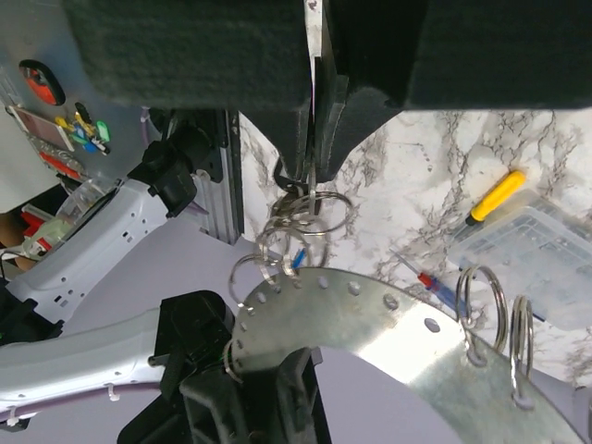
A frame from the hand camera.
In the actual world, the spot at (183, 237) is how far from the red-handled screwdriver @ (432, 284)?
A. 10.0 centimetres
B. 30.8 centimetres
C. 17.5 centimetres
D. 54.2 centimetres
D
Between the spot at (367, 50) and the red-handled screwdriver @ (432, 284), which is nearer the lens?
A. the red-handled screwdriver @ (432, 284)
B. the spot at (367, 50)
B
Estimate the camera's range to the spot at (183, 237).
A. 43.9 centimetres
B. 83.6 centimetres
B
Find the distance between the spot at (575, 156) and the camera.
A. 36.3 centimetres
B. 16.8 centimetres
A
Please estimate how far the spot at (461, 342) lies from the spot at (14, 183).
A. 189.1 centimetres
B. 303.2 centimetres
A
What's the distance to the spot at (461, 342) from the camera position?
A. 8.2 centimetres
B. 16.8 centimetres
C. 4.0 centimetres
A
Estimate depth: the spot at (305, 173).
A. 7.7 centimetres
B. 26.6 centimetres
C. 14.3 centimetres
C
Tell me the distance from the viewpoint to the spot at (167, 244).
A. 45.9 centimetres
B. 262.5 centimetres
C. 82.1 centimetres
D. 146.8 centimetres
C
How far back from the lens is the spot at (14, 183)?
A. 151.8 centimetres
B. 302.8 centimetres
A
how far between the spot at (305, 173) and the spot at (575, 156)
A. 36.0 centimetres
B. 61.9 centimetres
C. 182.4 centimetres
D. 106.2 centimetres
A
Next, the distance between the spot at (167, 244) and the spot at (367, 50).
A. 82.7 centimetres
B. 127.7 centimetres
A
